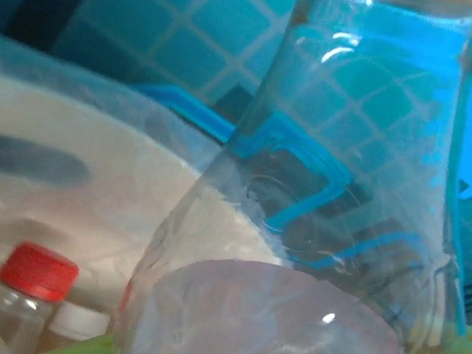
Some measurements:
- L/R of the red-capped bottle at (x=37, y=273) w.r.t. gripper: left
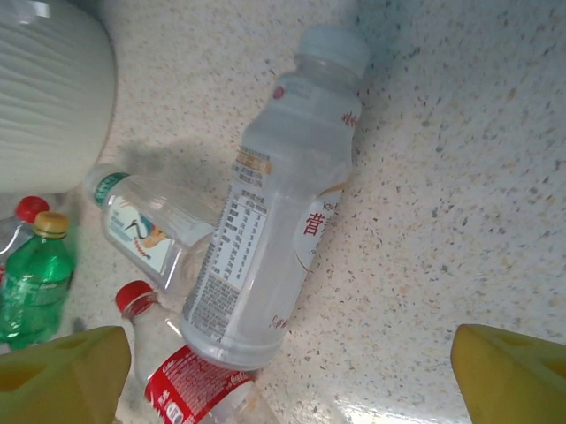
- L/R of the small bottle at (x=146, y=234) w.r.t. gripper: left
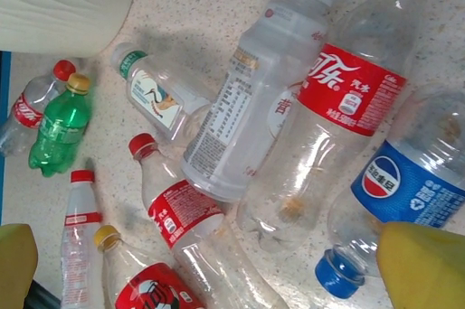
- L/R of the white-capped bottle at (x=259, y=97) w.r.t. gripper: right
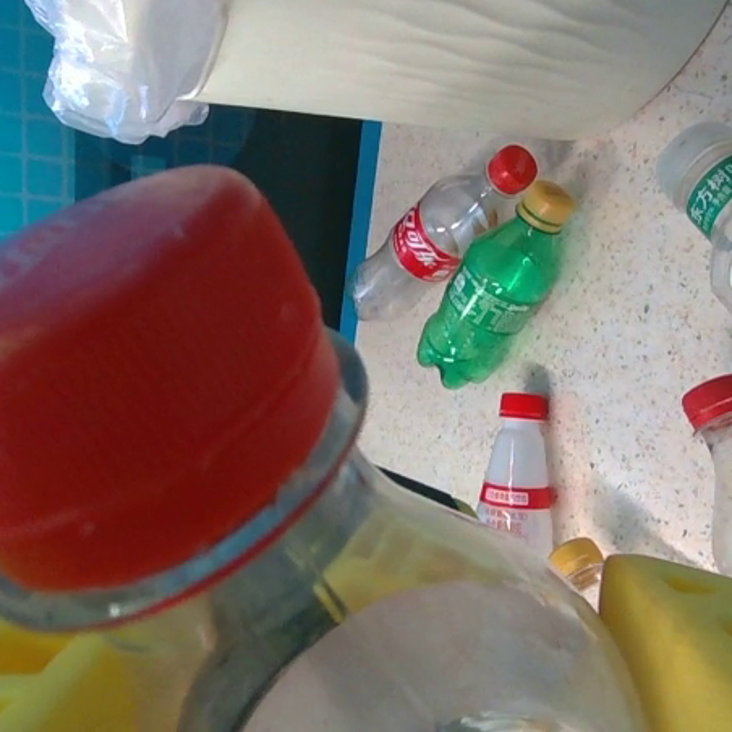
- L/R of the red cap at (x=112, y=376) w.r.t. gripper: left
